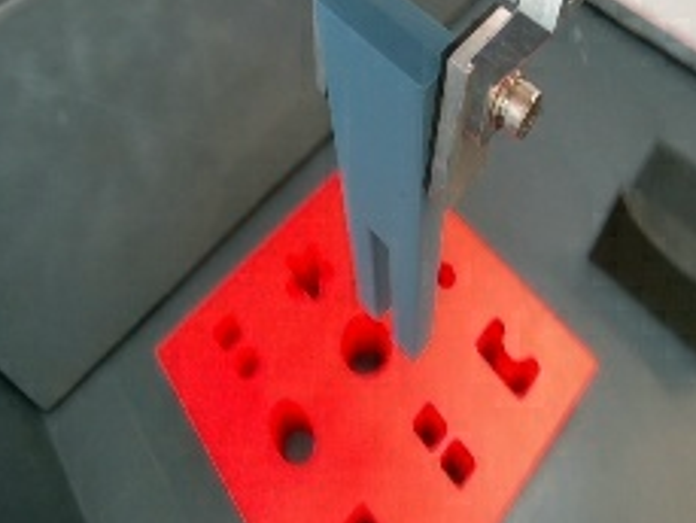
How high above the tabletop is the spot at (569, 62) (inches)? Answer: 0 in
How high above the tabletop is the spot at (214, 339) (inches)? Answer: 2 in
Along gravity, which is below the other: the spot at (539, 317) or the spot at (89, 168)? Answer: The spot at (539, 317)
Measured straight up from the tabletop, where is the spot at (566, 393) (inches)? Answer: 2 in
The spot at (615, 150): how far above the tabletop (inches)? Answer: 0 in
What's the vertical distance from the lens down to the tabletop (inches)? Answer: 15 in
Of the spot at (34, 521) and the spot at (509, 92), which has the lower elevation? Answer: The spot at (34, 521)
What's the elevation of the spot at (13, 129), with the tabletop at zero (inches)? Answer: 5 in
